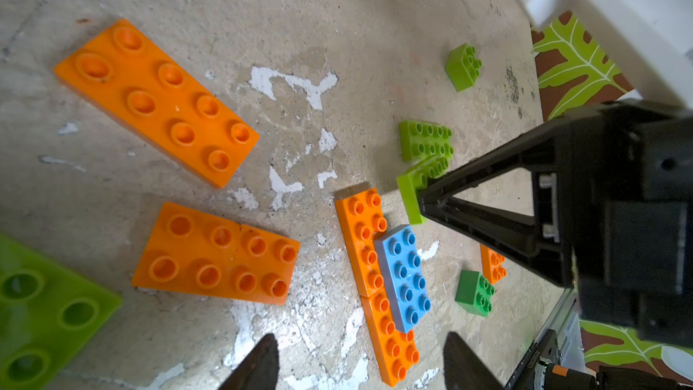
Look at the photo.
- fingertips to the lime green brick @ 463,67 (centimetres): 27
- fingertips to the blue brick @ 399,258 (centimetres): 9
- fingertips to the orange brick @ 121,72 (centimetres): 13
